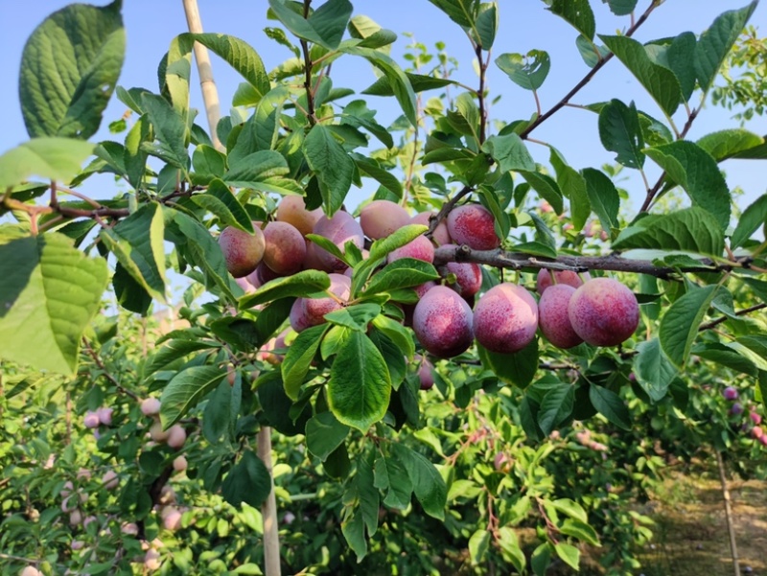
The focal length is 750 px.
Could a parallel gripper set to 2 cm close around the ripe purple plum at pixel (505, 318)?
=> no
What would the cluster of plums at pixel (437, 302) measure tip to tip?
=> 31.7 cm
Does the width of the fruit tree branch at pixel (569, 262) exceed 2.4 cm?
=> no
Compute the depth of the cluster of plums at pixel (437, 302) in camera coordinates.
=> 54.5 cm
